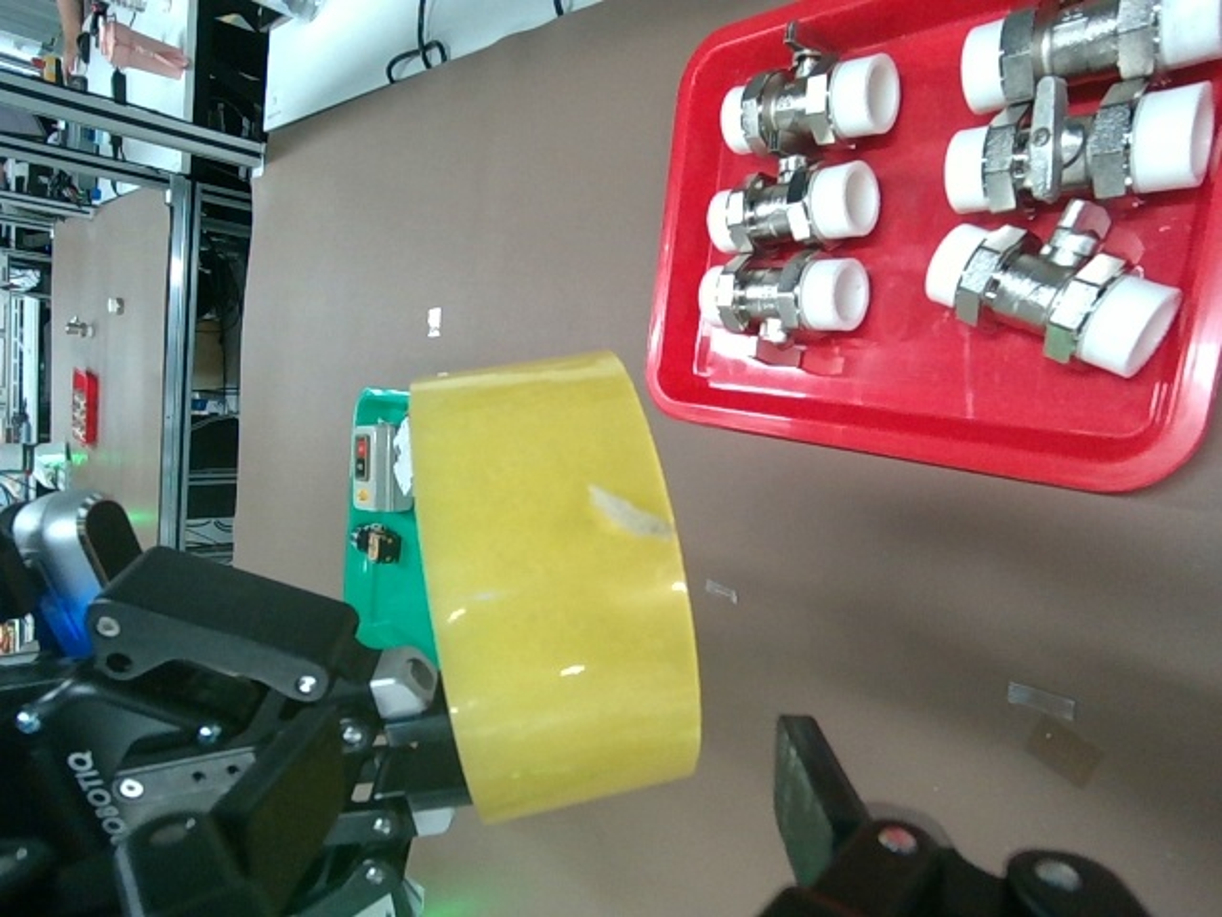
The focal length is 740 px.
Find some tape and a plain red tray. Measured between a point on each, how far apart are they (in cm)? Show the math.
Tape: at (548, 543), depth ≈ 13.1 cm
Plain red tray: at (919, 386), depth ≈ 41.5 cm
Difference in the image plane ≈ 19.1 cm
Depth difference = 41.5 - 13.1 = 28.4 cm
Straight-line distance = √(difference in the image plane² + depth difference²) = √(19.1² + 28.4²) = 34.2 cm
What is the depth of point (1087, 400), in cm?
35.1
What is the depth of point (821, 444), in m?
0.458
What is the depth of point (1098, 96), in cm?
34.0
